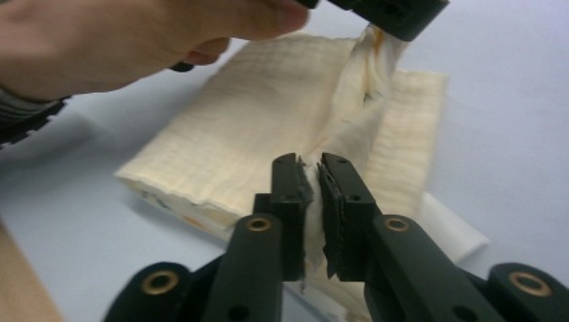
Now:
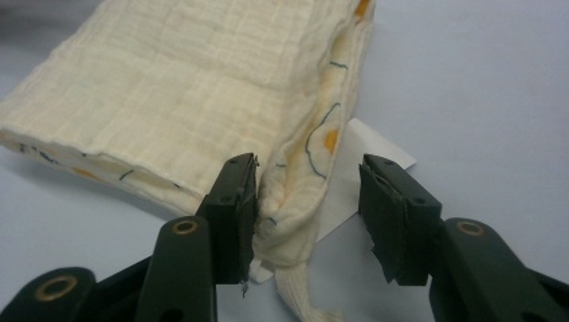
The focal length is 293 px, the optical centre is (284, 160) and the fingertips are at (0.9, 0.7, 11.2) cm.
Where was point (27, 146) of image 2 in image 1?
[148, 193]
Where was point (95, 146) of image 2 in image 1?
[202, 197]
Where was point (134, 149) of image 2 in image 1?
[229, 198]
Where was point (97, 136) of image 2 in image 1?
[204, 188]
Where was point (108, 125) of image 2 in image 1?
[212, 179]
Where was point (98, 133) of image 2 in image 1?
[205, 186]
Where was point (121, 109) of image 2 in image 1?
[220, 167]
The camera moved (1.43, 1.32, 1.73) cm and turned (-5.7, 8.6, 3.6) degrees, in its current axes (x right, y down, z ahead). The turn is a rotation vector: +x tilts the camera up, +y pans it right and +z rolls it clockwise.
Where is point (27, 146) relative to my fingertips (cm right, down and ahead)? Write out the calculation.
In image 1: (148, 193)
Lens distortion: small
With the camera's turn undone = (148, 193) rotated by (5.7, -8.6, -3.6) degrees = (93, 176)
Parallax in x = 93 − 27 = 66 px
Pixels from centre = 93 − 284 = -191 px
Depth = (focal length × move right − pixels from centre × move ahead) / parallax = (293 × 1.43 − (-191) × 1.73) / 66 = (418.99 − (-330.43)) / 66 = 749.42 / 66 = 11.4 cm
Right of the camera = (x − centre x) × depth / focal length = (27 − 284) × 11.4 / 293 = -10.0 cm
Down from the camera = (y − centre y) × depth / focal length = (146 − 160) × 11.4 / 293 = -0.5 cm
From the fingertips = (right, down, depth) − fingertips = (-10.0, -0.5, 11.4) − (0.9, 0.7, 11.2) = (-10.9, -1.2, 0.2) cm
If I closed now, would that point be between the fingertips? no
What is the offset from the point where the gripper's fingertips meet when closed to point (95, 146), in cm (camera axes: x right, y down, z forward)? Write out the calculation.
In image 1: (202, 197)
Lens distortion: small
With the camera's turn undone = (202, 197) rotated by (5.7, -8.6, -3.6) degrees = (155, 176)
Parallax in x = 155 − 95 = 60 px
Pixels from centre = 155 − 284 = -129 px
Depth = (focal length × move right − pixels from centre × move ahead) / parallax = (293 × 1.43 − (-129) × 1.73) / 60 = (418.99 − (-223.17)) / 60 = 642.16 / 60 = 10.7 cm
Right of the camera = (x − centre x) × depth / focal length = (95 − 284) × 10.7 / 293 = -6.9 cm
Down from the camera = (y − centre y) × depth / focal length = (146 − 160) × 10.7 / 293 = -0.5 cm
From the fingertips = (right, down, depth) − fingertips = (-6.9, -0.5, 10.7) − (0.9, 0.7, 11.2) = (-7.8, -1.2, -0.5) cm
If I closed now, would that point be between the fingertips? no
